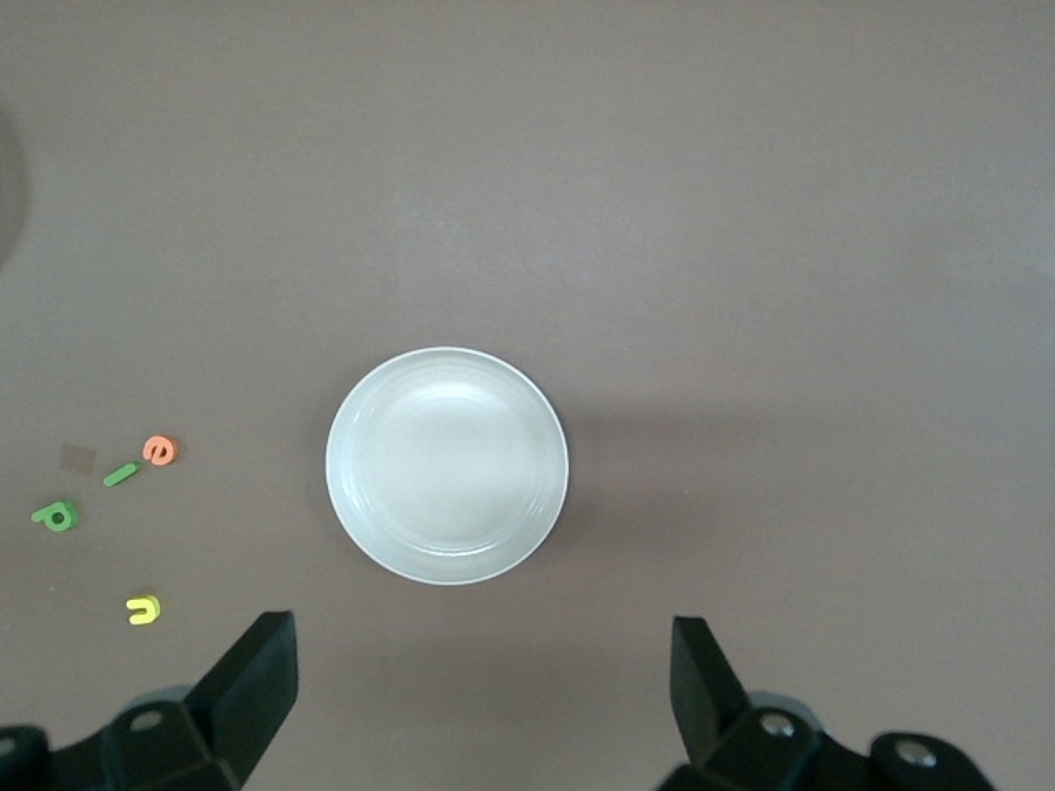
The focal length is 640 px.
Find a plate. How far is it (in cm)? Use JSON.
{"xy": [445, 449], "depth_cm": 53.9}
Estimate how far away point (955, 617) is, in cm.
55.0
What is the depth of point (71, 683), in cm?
57.5
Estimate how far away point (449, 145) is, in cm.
51.3
